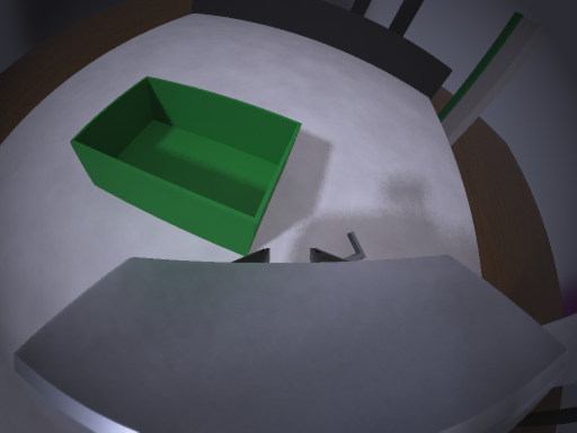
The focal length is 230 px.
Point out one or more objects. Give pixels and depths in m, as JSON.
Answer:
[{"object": "bin", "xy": [191, 157], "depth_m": 0.237}]

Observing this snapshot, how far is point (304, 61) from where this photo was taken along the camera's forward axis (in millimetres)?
450

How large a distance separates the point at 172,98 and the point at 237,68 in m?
0.208

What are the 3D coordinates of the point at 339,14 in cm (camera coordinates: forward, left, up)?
(47.7, -14.8, 58.4)

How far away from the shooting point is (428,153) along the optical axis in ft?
1.301

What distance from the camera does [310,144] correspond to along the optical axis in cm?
30.1

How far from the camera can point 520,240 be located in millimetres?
1607

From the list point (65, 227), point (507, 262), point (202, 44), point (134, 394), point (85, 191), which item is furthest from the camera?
point (507, 262)

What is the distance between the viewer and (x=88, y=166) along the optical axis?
15.9 cm

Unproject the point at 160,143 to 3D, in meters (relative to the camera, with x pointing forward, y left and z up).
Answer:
(0.235, 0.151, 0.086)

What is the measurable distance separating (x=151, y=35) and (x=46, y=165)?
17.66 inches

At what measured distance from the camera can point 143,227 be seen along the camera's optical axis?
0.189 meters

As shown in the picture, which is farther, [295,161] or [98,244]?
[295,161]

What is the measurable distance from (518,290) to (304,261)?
7.668 ft

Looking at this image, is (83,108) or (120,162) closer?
(120,162)

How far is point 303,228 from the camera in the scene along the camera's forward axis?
23.6cm

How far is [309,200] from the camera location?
25.5 cm

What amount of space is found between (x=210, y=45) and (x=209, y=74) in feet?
0.508
